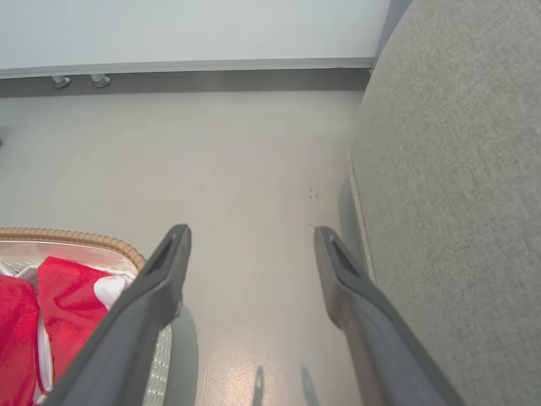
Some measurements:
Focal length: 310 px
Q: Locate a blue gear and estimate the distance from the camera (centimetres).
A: I can't answer that: there isn't a blue gear in the photo.
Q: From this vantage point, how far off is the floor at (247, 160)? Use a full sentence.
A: The depth of the floor at (247, 160) is 52.7 centimeters.
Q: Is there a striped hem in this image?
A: no
